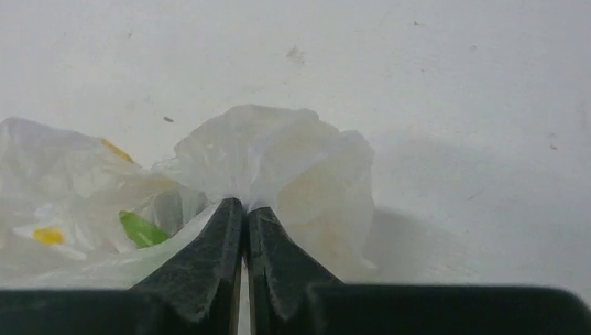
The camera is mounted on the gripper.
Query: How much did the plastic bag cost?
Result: Can't tell from the photo.
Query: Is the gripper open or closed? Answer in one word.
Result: Closed
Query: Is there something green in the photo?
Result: Yes, a green patch is visible at the left.
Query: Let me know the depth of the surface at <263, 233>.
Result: 11.3 cm
